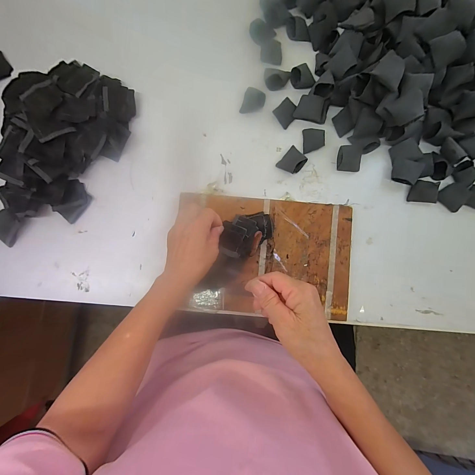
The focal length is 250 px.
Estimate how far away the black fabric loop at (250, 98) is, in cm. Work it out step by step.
Opposite edges: (253, 87), (244, 114)
Actual size: about 4.7 cm
Apparent size = sqrt((253 - 244)^2 + (114 - 87)^2) = 28 px
Distance from the camera = focal length * actual size / apparent size = 250 * 4.7 / 28 = 42.0 cm
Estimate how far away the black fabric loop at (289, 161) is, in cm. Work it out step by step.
Opposite edges: (295, 146), (276, 167)
Actual size: about 4.5 cm
Apparent size = sqrt((295 - 276)^2 + (167 - 146)^2) = 28 px
Distance from the camera = focal length * actual size / apparent size = 250 * 4.5 / 28 = 40.2 cm
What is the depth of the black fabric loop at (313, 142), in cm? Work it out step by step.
Opposite edges: (308, 128), (308, 153)
Actual size: about 4.1 cm
Apparent size = 153 - 128 = 25 px
Distance from the camera = focal length * actual size / apparent size = 250 * 4.1 / 25 = 41.0 cm
